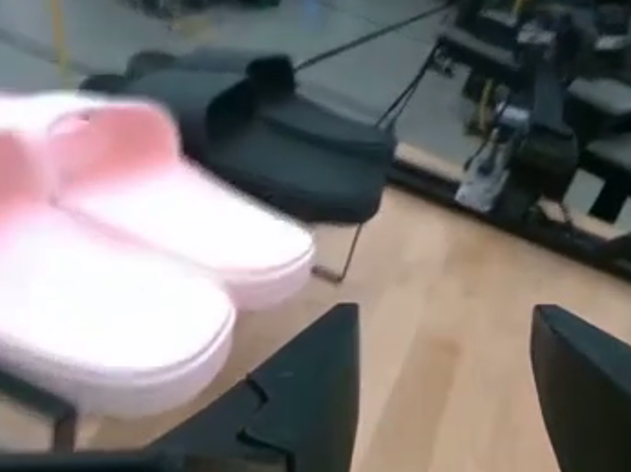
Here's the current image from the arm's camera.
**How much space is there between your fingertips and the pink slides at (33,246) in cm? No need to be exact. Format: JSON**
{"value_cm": 23}

